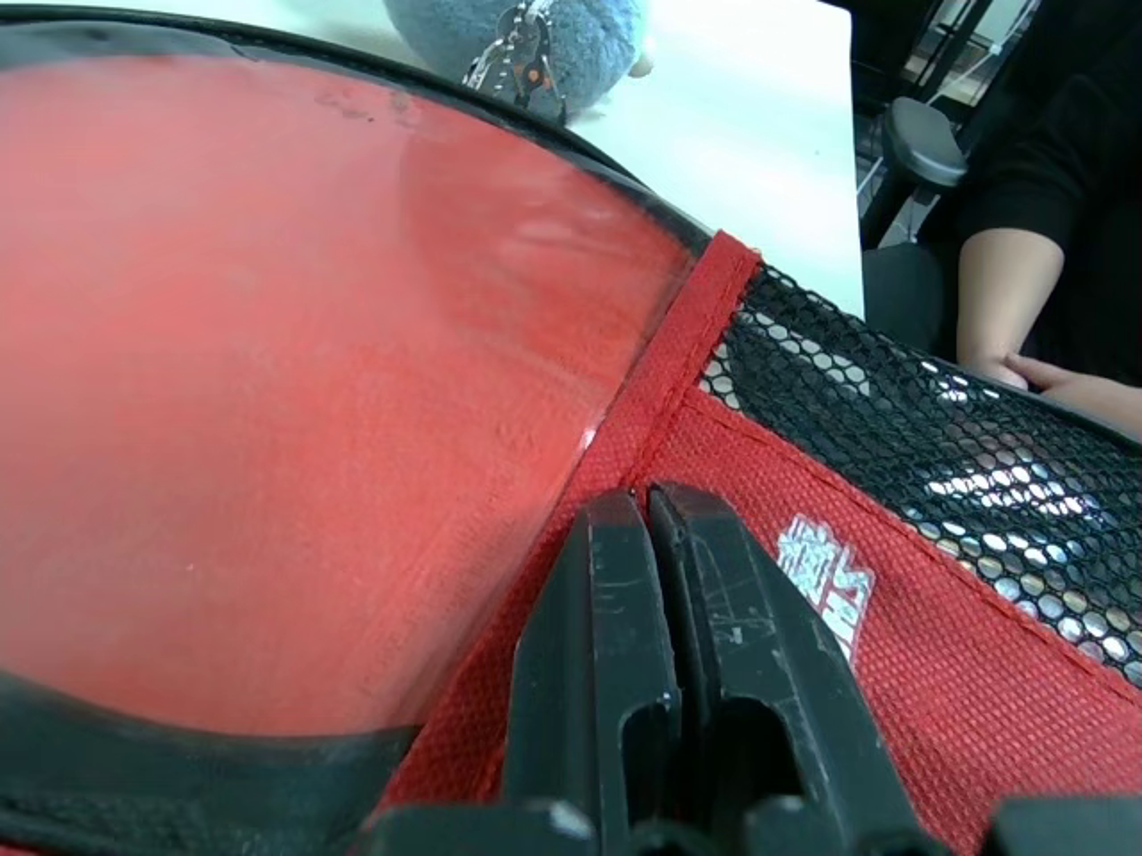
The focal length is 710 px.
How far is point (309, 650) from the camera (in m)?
0.087
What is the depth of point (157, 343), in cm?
10.7
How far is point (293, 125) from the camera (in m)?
0.150
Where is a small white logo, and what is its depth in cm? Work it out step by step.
Pixel: (825, 573)
Edge pixels: (790, 522), (861, 619)
Apparent size = √((861 − 790)² + (619 − 522)²) = 120 px
Actual size ≈ 1.7 cm
Depth = focal length × actual size ÷ apparent size = 710 × 1.7 ÷ 120 = 10.1 cm
